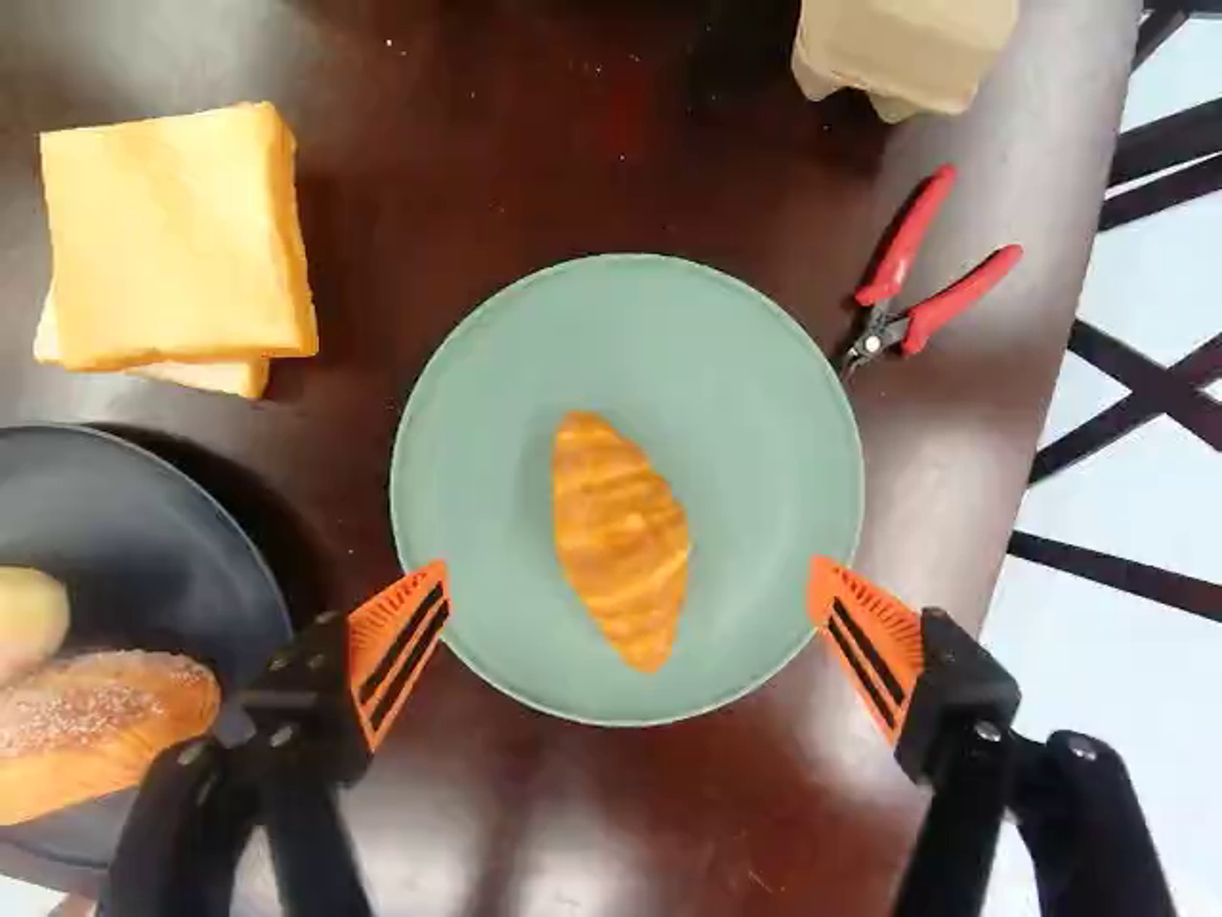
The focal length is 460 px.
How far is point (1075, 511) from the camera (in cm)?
109.3
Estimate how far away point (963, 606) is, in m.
0.289
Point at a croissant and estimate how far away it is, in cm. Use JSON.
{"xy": [617, 516], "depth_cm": 22.1}
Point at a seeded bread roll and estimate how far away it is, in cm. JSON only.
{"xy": [159, 707], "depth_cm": 21.4}
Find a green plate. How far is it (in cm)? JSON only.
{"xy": [655, 342], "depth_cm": 25.1}
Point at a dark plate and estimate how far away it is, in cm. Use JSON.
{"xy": [159, 568], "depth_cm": 25.0}
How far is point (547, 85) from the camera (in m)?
0.243
